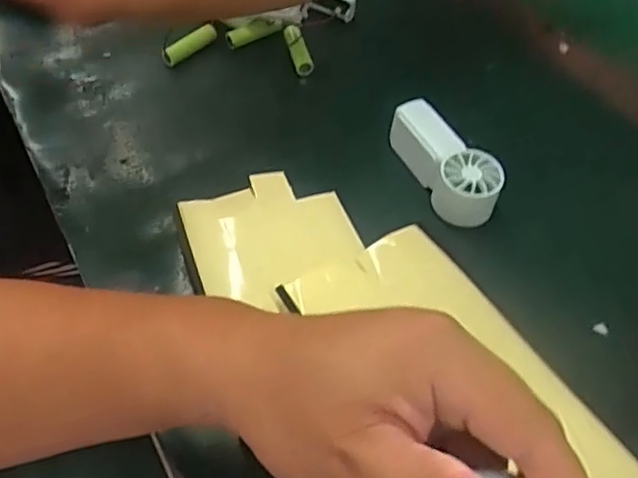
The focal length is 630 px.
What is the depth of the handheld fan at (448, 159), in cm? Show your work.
Opposite edges: (390, 125), (494, 209)
Physical size ≈ 9.0 cm
Size in the image = √((494 - 390)² + (209 - 125)²) = 134 px
Depth = focal length × physical size / size in the image = 630 × 9.0 / 134 = 42.3 cm
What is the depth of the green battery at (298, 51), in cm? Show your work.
Opposite edges: (289, 25), (308, 76)
Physical size ≈ 4.5 cm
Size in the image = √((308 - 289)² + (76 - 25)²) = 54 px
Depth = focal length × physical size / size in the image = 630 × 4.5 / 54 = 52.5 cm
